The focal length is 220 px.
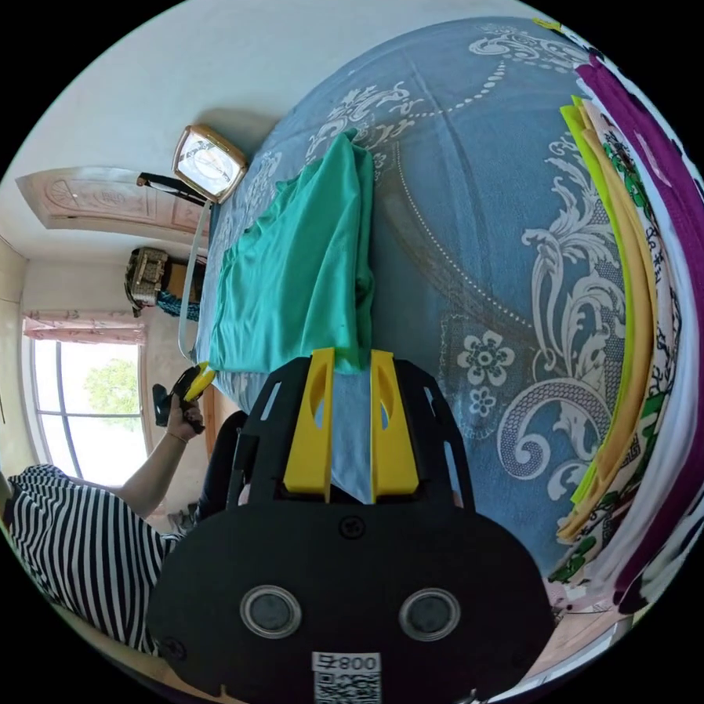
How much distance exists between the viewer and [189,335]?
8.501 ft

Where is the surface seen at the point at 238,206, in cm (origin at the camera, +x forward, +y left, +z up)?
(66.5, 43.1, 55.6)

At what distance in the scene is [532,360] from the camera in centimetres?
11.8

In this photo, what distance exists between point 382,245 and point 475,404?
174 mm

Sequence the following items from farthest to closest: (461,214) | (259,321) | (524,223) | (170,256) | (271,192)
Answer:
(170,256)
(271,192)
(259,321)
(461,214)
(524,223)

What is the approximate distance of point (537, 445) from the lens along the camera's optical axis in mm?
108

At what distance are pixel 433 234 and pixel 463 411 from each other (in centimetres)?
15.3

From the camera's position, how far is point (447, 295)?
165 millimetres

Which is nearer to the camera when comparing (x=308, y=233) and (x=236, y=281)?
(x=308, y=233)

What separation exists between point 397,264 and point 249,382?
36.2cm

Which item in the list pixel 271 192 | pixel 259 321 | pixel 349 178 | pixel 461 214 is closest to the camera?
pixel 461 214

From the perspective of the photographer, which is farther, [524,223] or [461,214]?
[461,214]

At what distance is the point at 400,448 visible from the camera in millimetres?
69

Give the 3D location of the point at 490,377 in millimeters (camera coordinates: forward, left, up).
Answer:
(138, -99, -18)

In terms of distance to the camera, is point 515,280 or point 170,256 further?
point 170,256

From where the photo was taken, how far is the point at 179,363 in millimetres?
2540

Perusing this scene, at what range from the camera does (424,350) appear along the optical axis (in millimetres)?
176

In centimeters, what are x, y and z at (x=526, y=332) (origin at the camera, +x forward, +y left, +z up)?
(12.3, -12.0, 1.4)

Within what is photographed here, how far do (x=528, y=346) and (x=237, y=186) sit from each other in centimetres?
117.6

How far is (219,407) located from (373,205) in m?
3.353

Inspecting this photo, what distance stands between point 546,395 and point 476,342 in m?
0.063

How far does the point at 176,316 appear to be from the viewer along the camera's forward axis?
7.800 feet

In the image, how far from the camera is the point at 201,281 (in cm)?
209.2
